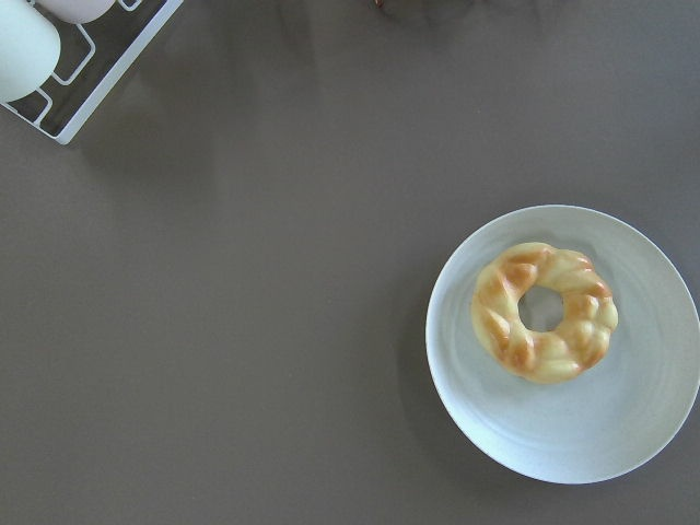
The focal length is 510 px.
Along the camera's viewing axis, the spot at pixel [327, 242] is 41 cm out.
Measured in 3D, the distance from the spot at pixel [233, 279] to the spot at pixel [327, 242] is 8 cm.
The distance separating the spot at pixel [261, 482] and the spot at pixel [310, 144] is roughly 27 cm.
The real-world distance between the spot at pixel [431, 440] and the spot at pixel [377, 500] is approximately 6 cm.
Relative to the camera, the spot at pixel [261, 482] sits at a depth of 37 cm.
